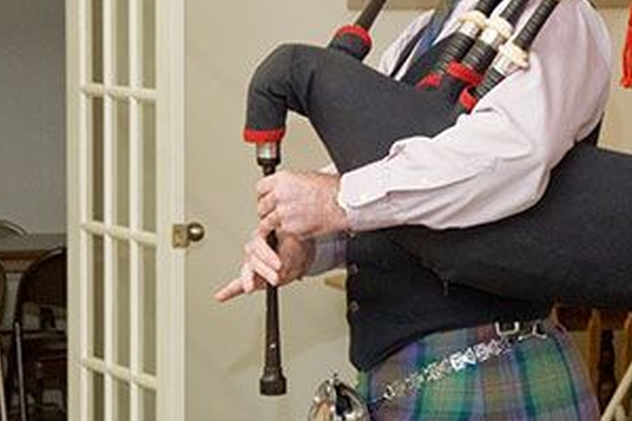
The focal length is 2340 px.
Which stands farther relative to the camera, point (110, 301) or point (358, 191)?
point (110, 301)

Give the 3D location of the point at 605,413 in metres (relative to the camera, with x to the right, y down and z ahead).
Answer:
(0.74, 0.52, 5.99)

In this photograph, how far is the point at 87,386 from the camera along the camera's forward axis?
6.36m

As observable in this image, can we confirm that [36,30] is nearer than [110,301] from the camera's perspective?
No

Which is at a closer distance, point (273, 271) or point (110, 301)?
point (273, 271)

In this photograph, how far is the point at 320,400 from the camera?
3050 millimetres

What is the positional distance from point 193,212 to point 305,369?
546 millimetres

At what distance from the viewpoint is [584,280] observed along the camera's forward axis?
9.36 ft

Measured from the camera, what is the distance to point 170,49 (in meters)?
5.76

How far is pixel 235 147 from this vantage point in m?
6.48

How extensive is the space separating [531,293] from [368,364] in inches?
10.9

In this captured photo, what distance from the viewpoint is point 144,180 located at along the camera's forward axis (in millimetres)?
6046

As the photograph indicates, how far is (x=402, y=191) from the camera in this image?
9.06 feet

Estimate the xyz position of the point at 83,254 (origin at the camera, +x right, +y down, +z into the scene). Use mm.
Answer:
(-625, 119, 6322)

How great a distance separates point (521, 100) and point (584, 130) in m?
0.16

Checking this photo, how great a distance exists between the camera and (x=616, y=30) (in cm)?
674

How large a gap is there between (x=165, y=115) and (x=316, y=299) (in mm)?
965

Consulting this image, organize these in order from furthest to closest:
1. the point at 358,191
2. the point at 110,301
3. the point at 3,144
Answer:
the point at 3,144
the point at 110,301
the point at 358,191

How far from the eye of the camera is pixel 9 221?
9.48m

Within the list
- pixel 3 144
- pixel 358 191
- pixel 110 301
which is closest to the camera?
pixel 358 191

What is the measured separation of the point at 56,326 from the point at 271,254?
608cm

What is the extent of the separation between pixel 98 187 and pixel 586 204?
358cm

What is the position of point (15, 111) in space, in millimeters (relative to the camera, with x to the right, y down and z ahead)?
(-1215, -403, 9527)
